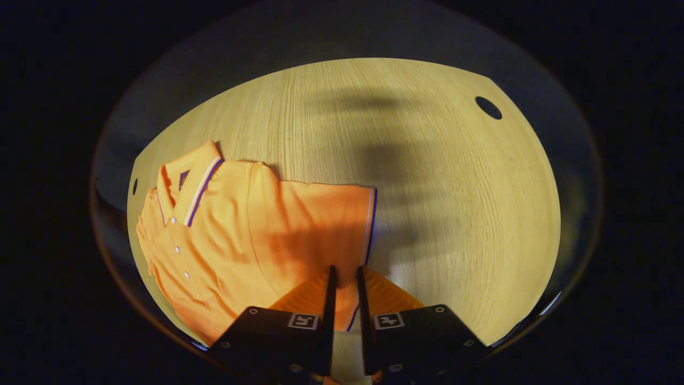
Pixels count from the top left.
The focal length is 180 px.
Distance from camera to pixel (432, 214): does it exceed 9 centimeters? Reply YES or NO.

YES.

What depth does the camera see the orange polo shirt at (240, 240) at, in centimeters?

From the lens, the orange polo shirt at (240, 240) is about 14.0 centimeters away.

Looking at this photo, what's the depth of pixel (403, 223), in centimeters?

The depth of pixel (403, 223) is 14.1 centimeters.

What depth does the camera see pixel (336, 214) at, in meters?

The estimated depth of pixel (336, 214) from the camera is 0.148 meters.

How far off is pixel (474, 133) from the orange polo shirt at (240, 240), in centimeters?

The 3D distance between the orange polo shirt at (240, 240) and pixel (474, 133) comes to 29.8 centimeters.

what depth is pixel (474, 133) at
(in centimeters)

From the viewpoint of this photo, pixel (474, 133) is 15.4 centimeters away.

